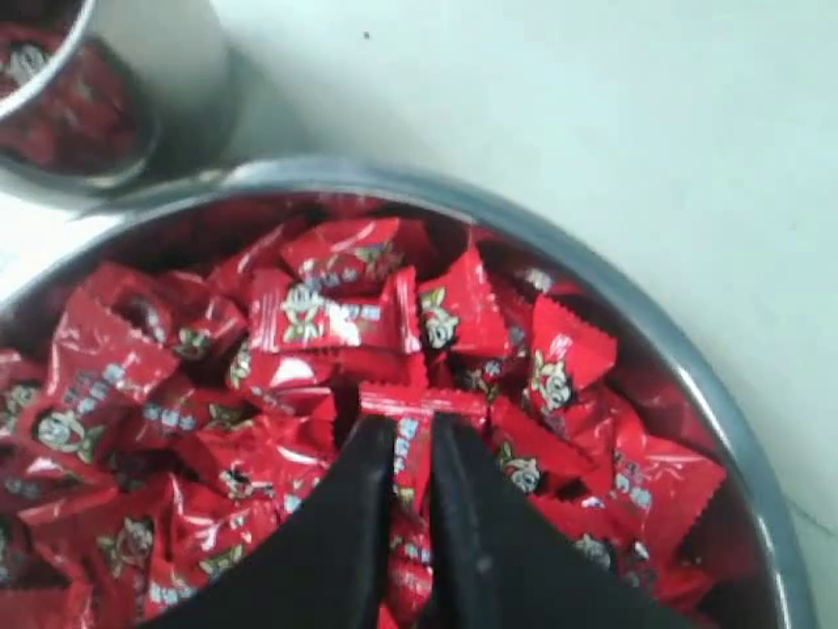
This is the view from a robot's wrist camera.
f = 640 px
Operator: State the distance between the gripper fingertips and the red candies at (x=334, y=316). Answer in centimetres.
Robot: 5.0 cm
